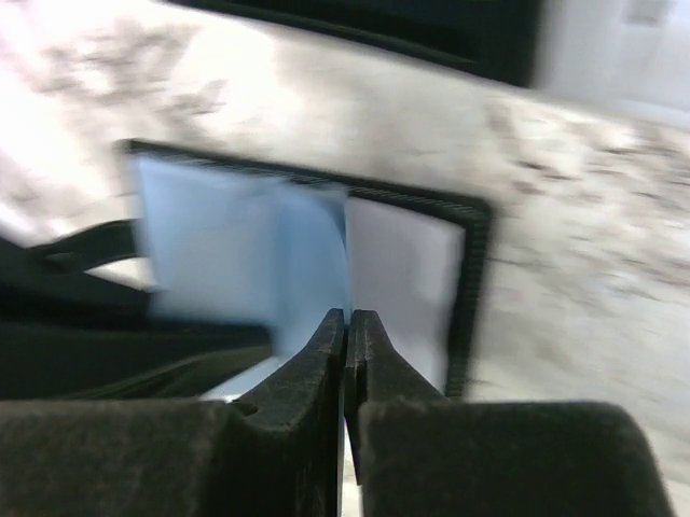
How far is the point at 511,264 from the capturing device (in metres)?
0.146

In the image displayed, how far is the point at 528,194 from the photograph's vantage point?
13.7cm

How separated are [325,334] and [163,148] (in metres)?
0.141

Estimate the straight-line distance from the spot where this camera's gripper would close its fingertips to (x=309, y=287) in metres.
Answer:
0.024

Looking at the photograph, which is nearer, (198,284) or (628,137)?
(628,137)

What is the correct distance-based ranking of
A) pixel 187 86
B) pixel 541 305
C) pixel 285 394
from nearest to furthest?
pixel 285 394 < pixel 541 305 < pixel 187 86

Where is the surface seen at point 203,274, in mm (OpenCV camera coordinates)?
(-51, 6, 172)

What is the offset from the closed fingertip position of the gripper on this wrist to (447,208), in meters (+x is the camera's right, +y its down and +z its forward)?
(0.031, -0.036, 0.001)

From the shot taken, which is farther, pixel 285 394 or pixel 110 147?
pixel 110 147

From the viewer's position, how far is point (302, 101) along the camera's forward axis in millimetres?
169

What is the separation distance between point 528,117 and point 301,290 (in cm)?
9.4

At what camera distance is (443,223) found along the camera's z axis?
0.152 metres

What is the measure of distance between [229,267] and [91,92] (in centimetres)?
12.8

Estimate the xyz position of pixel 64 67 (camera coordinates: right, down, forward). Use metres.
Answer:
(-0.136, -0.093, 0.234)

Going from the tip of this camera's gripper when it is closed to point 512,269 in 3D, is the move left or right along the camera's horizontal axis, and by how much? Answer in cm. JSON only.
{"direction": "right", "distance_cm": 5.1}

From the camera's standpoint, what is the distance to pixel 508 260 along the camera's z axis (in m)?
0.147

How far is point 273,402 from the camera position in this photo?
0.078 m

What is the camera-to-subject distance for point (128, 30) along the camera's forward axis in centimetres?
20.4

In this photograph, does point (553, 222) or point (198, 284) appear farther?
point (198, 284)

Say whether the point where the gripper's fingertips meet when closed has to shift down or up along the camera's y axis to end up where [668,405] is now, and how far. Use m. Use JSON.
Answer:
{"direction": "down", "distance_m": 0.025}

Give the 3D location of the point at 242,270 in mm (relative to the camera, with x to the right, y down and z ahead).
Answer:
(-37, 5, 173)

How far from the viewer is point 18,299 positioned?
0.114m

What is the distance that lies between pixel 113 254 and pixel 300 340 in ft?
0.246

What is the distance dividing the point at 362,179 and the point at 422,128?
0.094ft

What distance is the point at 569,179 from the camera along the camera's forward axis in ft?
0.426

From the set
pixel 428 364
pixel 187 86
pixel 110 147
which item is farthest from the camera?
pixel 110 147

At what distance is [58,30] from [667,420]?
297mm
